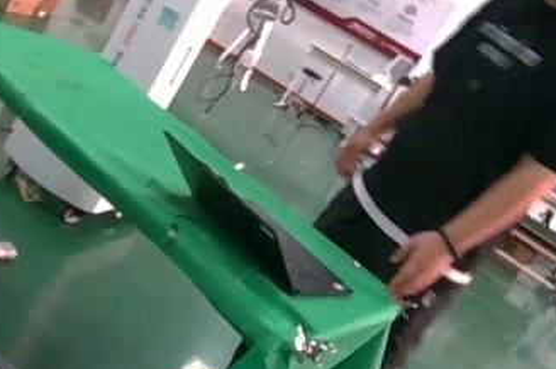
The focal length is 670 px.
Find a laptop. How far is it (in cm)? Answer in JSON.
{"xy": [268, 242], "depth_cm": 106.9}
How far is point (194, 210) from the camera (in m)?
1.268
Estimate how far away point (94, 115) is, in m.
1.464
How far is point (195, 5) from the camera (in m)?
2.426
